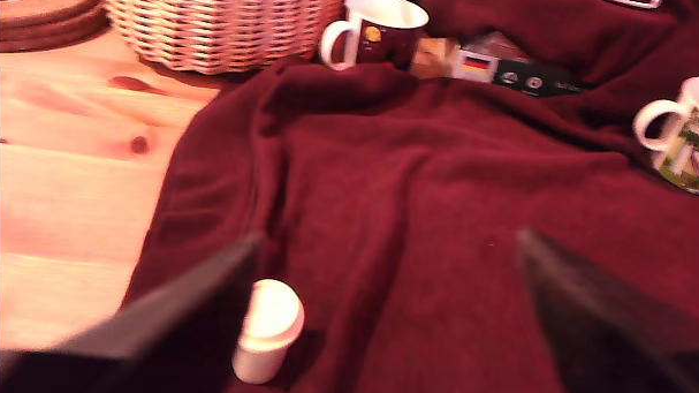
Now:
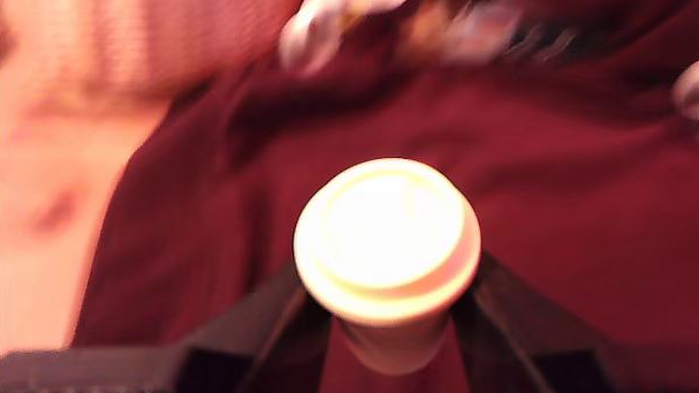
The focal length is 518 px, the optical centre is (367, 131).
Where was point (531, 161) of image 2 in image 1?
[501, 160]
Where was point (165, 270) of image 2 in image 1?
[214, 193]
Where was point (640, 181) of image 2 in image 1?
[588, 188]
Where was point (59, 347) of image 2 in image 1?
[137, 231]
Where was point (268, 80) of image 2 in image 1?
[304, 71]
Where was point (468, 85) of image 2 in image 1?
[464, 99]
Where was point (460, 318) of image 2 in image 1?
on the gripper
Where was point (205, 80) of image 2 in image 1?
[254, 66]
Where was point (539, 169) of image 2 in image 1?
[507, 167]
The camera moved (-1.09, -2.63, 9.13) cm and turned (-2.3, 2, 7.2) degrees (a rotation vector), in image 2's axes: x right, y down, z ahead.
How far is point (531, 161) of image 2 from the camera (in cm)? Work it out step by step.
Match in image 1: (501, 160)
Lens distortion: small
Corrected for the turn = (501, 160) rotated by (2.3, -2, -7.2) degrees = (483, 123)
Disparity in x = 483 - 531 = -48 px
Pixels from centre = 483 - 367 = 116 px
Depth = (focal length * move right - pixels from centre * move ahead) / disparity = (518 * (-1.09) - 116 * 9.13) / (-48) = (-564.62 - 1059.08) / (-48) = -1623.7 / (-48) = 33.8 cm
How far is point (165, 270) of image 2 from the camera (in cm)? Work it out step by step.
Match in image 1: (214, 193)
Lens distortion: small
Corrected for the turn = (214, 193) rotated by (2.3, -2, -7.2) degrees = (203, 193)
Disparity in y = 193 - 270 = -77 px
Pixels from centre = 193 - 131 = 62 px
Depth = (focal length * move down - pixels from centre * move ahead) / disparity = (518 * (-2.63) - 62 * 9.13) / (-77) = (-1362.34 - 566.06) / (-77) = -1928.4 / (-77) = 25.0 cm
